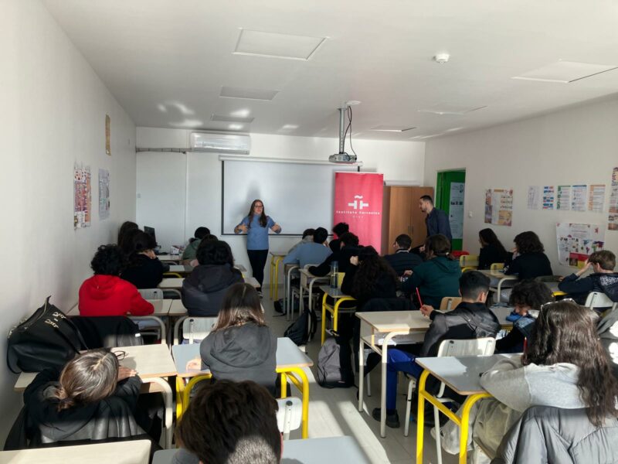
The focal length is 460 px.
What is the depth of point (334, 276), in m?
4.73
